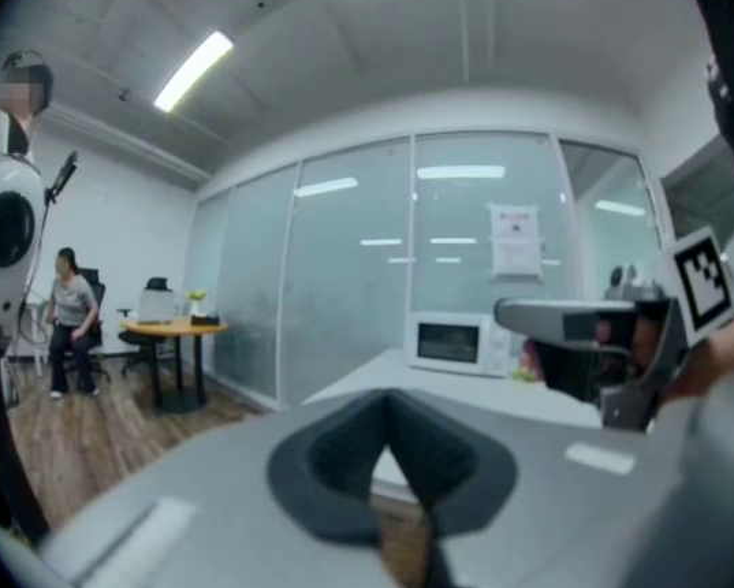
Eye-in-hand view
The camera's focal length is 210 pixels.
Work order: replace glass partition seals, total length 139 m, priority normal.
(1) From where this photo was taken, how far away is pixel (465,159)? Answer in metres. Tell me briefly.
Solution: Pixel (465,159) appears at a camera distance of 1.18 metres.
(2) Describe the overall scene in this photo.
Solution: The photo shows an indoor room with frosted glass partitions, seen through a wide-angle lens with gripper parts in the foreground. A white microwave sits on a white surface in front of the glass. On the left, a person in a grey top sits on a chair near a round wooden table.
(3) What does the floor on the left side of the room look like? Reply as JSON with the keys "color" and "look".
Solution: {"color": "brown", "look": "wood planks"}
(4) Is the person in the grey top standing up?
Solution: No, that person is sitting down.
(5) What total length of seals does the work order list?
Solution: 139 m
